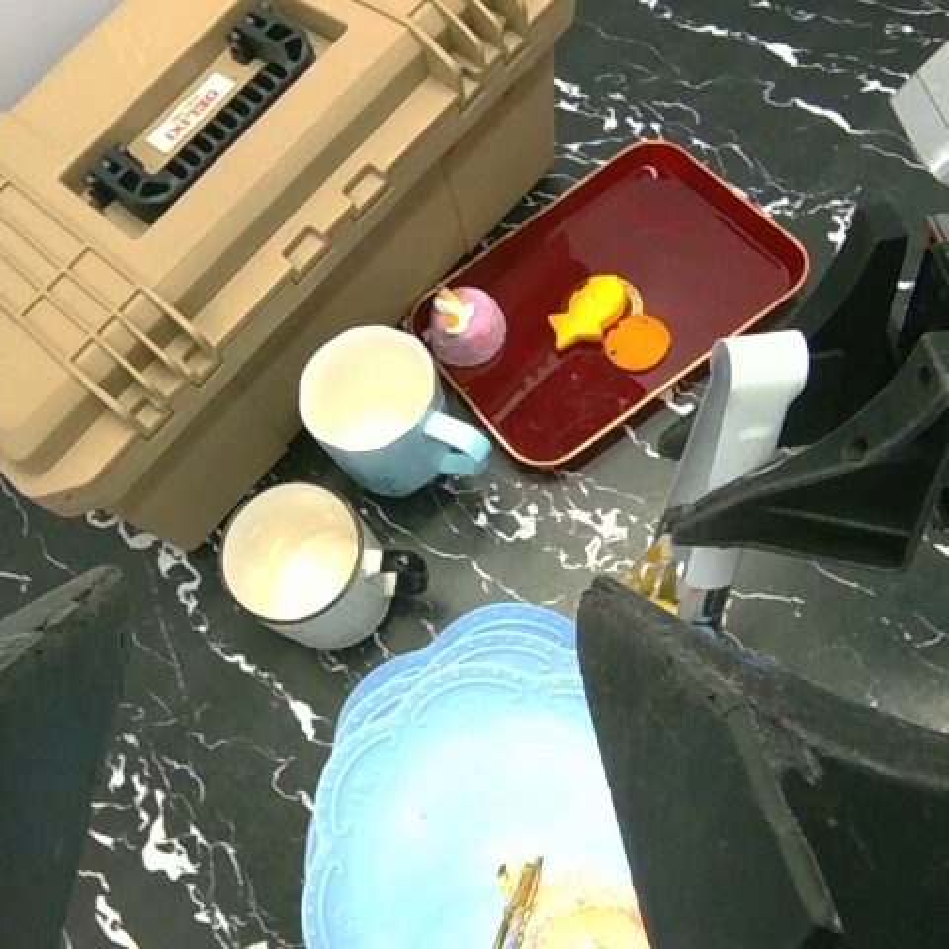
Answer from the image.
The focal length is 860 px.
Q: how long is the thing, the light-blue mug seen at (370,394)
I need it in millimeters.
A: 108 millimeters
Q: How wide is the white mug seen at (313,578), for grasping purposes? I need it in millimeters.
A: 111 millimeters
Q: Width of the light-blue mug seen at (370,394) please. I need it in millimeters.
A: 73 millimeters
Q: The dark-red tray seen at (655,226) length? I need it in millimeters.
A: 240 millimeters
